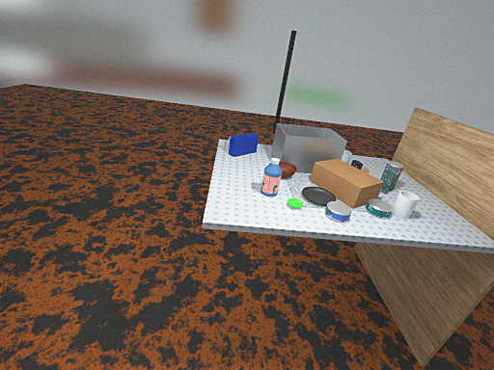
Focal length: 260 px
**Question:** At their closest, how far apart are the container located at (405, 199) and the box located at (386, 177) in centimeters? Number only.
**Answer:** 12.3

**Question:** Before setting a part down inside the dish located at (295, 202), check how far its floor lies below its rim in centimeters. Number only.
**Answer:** 1.0

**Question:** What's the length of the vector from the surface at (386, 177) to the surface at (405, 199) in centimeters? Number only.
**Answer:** 19.7

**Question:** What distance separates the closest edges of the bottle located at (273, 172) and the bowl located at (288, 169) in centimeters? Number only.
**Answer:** 8.3

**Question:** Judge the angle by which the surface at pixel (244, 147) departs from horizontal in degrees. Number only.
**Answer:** 90

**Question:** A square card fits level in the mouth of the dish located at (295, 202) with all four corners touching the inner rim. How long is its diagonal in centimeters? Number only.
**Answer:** 5.6

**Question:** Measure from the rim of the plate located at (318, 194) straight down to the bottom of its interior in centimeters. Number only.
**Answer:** 1.2

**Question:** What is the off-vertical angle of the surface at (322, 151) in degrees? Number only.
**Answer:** 0

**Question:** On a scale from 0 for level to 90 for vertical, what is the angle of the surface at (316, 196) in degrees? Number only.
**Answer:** 1

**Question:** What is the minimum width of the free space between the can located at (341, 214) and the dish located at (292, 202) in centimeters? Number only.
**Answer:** 7.9

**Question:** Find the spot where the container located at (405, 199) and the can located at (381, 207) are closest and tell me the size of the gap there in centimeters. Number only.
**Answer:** 2.0

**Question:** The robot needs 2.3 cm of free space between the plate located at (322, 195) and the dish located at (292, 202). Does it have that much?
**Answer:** Yes.

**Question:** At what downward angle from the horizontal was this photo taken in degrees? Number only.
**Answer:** 28

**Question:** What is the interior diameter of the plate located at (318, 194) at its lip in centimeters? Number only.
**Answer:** 12.9

